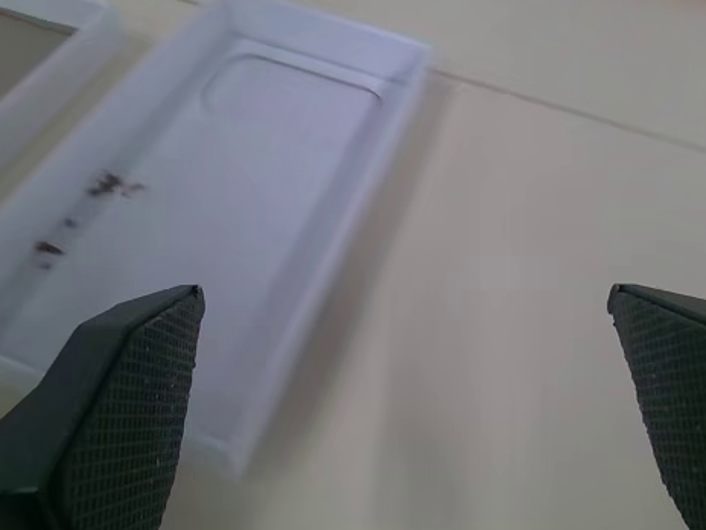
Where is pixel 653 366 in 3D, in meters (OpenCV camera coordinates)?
(0.045, 0.015, 0.090)

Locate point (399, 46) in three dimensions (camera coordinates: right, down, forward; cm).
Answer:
(2.0, -9.5, 26.0)

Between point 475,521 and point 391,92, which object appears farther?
point 391,92

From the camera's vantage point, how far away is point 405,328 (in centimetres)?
19.4

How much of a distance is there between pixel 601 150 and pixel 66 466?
25.2cm

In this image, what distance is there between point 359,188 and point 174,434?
150mm

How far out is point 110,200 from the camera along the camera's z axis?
22.2 cm

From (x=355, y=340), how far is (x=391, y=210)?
2.32 inches

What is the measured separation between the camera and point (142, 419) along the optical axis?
75mm

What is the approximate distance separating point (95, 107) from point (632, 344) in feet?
0.764

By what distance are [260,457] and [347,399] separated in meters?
0.030

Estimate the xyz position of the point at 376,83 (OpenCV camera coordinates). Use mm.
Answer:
(11, -83, 275)

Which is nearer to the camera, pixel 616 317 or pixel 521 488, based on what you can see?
pixel 616 317

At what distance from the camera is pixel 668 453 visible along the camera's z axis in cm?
8.5

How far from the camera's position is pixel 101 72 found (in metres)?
0.269

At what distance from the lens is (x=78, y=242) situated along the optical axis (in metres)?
0.209

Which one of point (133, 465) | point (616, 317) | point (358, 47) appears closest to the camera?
point (133, 465)

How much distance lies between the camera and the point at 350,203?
0.721ft

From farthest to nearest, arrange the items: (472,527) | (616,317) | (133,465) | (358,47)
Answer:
(358,47)
(472,527)
(616,317)
(133,465)

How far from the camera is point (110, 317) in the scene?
0.262ft

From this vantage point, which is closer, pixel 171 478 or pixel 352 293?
pixel 171 478

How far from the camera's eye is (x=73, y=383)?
0.066m

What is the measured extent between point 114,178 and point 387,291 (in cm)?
11.4
